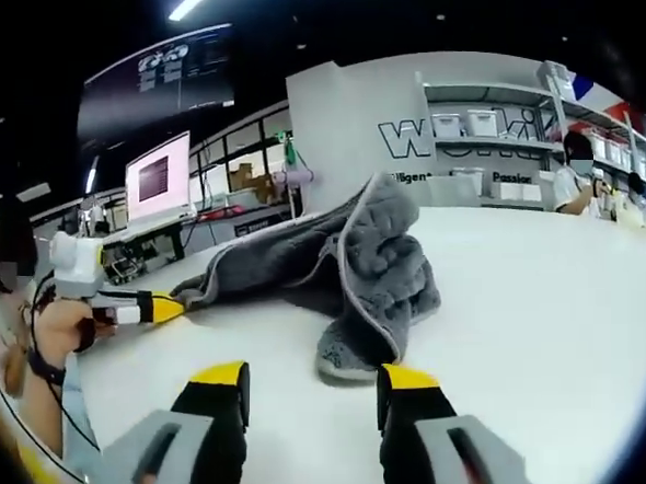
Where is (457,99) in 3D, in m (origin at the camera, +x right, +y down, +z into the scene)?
(1.451, -1.561, 1.827)

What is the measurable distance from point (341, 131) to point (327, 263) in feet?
8.89

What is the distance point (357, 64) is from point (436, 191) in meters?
2.19

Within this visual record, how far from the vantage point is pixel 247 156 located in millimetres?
3894

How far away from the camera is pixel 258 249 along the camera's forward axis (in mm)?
269

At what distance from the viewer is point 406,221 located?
0.21m

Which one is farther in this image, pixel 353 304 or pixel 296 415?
pixel 353 304

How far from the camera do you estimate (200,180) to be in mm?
4560

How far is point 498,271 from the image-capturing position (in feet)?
0.87

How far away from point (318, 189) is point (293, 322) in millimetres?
2729

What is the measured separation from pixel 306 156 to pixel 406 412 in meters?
2.97

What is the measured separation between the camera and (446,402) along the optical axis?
0.203 ft

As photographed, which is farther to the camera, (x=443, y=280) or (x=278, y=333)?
(x=443, y=280)

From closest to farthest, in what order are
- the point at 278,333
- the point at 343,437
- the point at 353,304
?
the point at 343,437 → the point at 353,304 → the point at 278,333

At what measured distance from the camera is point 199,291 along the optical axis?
26.9 centimetres

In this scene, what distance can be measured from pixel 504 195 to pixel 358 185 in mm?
1670

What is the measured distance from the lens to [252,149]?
12.518 feet

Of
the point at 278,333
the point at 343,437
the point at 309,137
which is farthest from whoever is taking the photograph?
the point at 309,137

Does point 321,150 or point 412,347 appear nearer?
point 412,347

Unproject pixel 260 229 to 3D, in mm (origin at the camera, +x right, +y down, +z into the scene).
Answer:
(-683, -140, 2447)

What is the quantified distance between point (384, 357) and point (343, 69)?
3.23 metres

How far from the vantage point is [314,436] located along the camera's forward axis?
3.86 inches

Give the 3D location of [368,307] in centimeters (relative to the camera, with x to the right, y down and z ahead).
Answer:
(3.5, 4.9, 16.9)
